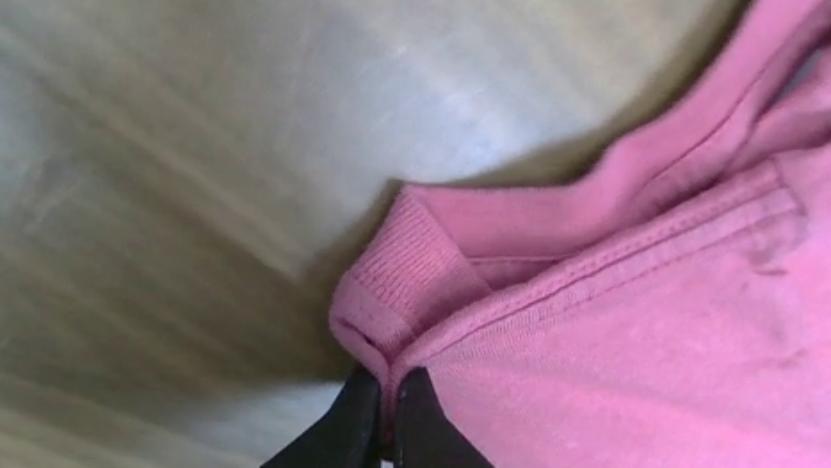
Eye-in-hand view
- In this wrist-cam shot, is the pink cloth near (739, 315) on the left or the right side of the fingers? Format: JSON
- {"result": "right"}
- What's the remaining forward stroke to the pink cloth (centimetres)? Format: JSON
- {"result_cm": 2.0}
